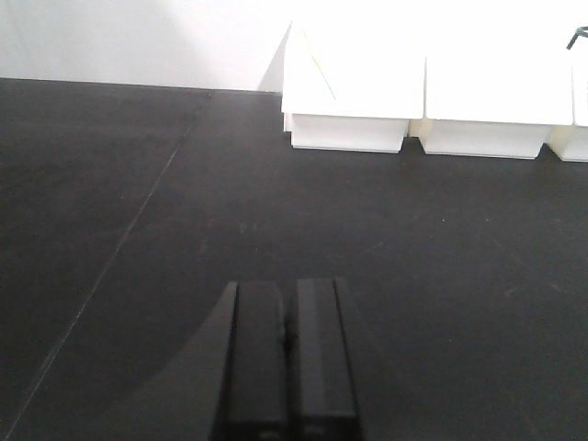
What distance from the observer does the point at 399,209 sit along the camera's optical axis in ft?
1.416

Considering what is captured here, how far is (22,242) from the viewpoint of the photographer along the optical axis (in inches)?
14.70

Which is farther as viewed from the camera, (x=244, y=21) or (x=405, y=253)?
(x=244, y=21)

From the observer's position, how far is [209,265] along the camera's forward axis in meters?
0.356

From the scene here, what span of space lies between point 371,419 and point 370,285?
0.933ft

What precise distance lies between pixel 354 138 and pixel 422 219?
0.469 feet

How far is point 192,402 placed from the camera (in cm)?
6.8

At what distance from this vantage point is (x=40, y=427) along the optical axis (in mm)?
241

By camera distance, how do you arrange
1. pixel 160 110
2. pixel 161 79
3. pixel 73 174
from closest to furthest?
pixel 73 174 → pixel 160 110 → pixel 161 79

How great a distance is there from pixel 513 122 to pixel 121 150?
428 mm

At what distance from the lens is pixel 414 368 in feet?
0.926

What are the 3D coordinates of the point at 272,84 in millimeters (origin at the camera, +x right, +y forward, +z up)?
(-19, 712, 178)

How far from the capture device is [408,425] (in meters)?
0.065

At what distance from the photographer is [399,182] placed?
47.4 centimetres

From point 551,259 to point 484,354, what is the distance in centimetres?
13.5

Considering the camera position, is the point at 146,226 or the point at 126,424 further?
the point at 146,226

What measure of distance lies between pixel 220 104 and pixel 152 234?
1.024 ft

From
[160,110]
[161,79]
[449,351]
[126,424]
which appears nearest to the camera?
[126,424]

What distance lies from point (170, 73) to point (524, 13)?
518mm

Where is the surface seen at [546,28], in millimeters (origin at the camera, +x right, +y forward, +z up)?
(364, 644, 238)

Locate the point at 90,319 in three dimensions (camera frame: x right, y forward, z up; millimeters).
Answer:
(-129, 306, -80)

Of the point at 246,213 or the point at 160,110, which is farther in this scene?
the point at 160,110

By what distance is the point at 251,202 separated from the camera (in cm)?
43.5
